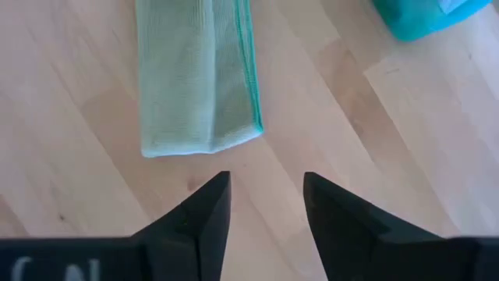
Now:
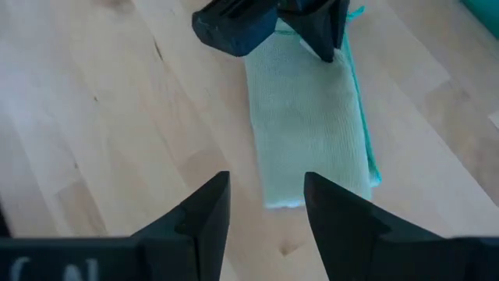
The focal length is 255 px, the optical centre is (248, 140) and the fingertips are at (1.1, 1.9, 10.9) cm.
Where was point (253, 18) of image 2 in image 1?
out of view
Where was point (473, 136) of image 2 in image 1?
[352, 89]
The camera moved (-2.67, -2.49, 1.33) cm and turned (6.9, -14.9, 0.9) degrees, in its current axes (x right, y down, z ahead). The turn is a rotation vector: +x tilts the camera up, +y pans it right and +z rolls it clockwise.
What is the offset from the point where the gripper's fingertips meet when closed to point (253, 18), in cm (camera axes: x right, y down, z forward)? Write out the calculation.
Same point in image 1: out of view, so can't triangulate
Depth ≈ 14.6 cm
Right of the camera = (x - centre x) · depth / focal length = (253 - 248) · 14.6 / 255 = 0.3 cm
Down from the camera = (y - centre y) · depth / focal length = (18 - 140) · 14.6 / 255 = -7.0 cm
Offset = (right, down, depth) - fingertips = (0.3, -7.0, 14.6) - (1.1, 1.9, 10.9) = (-0.8, -8.9, 3.7) cm
Between the fingers? no
